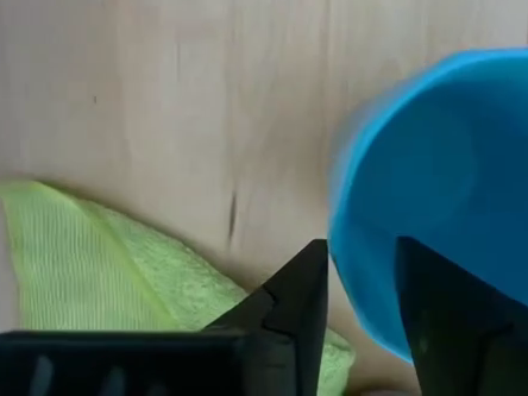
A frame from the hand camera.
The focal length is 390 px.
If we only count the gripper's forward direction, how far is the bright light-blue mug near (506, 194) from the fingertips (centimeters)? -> about 4.0 cm
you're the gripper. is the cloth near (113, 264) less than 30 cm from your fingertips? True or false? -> true
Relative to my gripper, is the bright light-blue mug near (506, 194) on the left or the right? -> right
